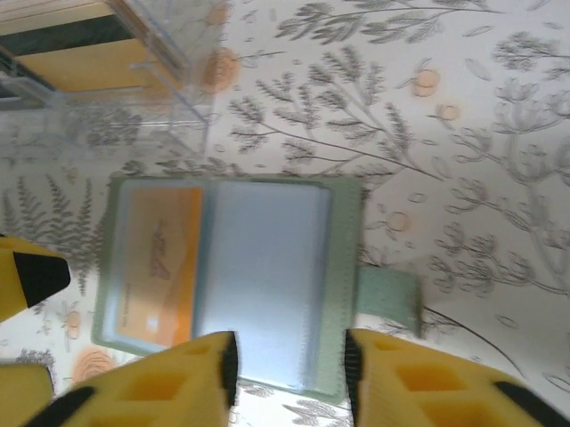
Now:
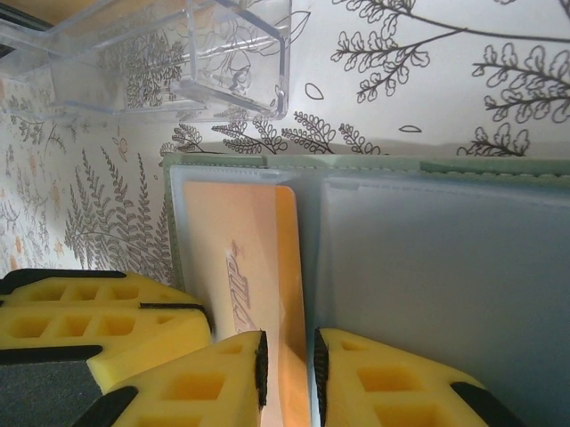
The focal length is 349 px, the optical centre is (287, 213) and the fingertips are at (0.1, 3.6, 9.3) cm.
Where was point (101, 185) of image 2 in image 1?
[36, 203]
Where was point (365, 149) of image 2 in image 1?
[241, 174]
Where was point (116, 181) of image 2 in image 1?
[57, 198]
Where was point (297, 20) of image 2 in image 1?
[213, 117]
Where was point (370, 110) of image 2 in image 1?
[244, 157]
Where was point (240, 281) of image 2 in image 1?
[160, 242]
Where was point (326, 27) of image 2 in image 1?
[226, 122]
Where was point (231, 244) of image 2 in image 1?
[158, 222]
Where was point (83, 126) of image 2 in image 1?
[26, 159]
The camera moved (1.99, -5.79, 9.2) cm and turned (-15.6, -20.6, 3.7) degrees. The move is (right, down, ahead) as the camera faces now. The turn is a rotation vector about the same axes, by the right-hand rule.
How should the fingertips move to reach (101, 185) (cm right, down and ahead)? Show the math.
In image 1: (36, 203)
Lens distortion: small
Without the rotation = (36, 203) rotated by (15.6, 20.6, -3.7) degrees = (185, 124)
Disparity in x = 185 - 101 = 84 px
Pixels from centre = 185 - 287 = -102 px
Depth = (focal length * move right - pixels from centre * move ahead) / disparity = (349 * 1.99 - (-102) * 9.2) / 84 = (694.51 - (-938.4)) / 84 = 1632.91 / 84 = 19.4 cm
Right of the camera: about -10.5 cm
Down from the camera: about -1.6 cm
Offset = (right, down, depth) - fingertips = (-10.5, -1.6, 19.4) - (0.1, 3.6, 9.3) = (-10.6, -5.2, 10.1) cm
Is that point where the fingertips would close? no
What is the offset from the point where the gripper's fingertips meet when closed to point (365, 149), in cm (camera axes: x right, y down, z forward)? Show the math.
In image 1: (241, 174)
Lens distortion: small
Without the rotation = (241, 174) rotated by (15.6, 20.6, -3.7) degrees = (364, 69)
Disparity in y = 69 - 149 = -80 px
Pixels from centre = 69 - 213 = -144 px
Depth = (focal length * move down - pixels from centre * move ahead) / disparity = (349 * (-5.79) - (-144) * 9.2) / (-80) = (-2020.71 - (-1324.8)) / (-80) = -695.91 / (-80) = 8.7 cm
Right of the camera = (x - centre x) * depth / focal length = (365 - 287) * 8.7 / 349 = 1.9 cm
Down from the camera = (y - centre y) * depth / focal length = (149 - 213) * 8.7 / 349 = -1.6 cm
Offset = (right, down, depth) - fingertips = (1.9, -1.6, 8.7) - (0.1, 3.6, 9.3) = (1.8, -5.2, -0.6) cm
Is that point where the fingertips would close? no
